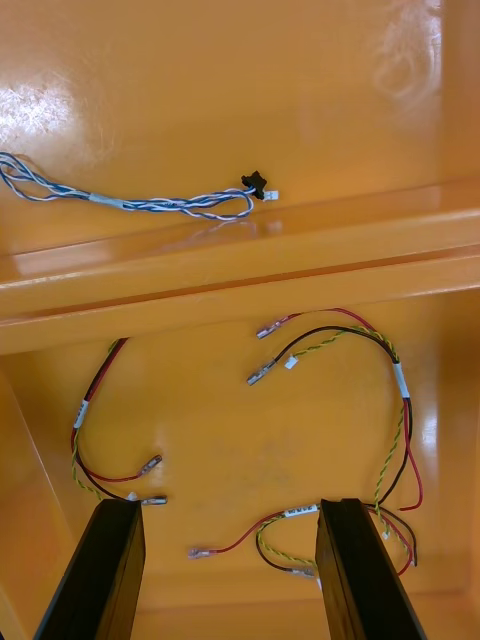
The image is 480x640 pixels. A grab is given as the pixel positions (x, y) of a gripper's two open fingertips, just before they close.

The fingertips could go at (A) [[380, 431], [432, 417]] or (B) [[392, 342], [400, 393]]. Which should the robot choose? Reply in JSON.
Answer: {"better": "A", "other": "slips"}

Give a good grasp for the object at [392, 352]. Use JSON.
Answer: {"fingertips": [[383, 406], [426, 396]]}

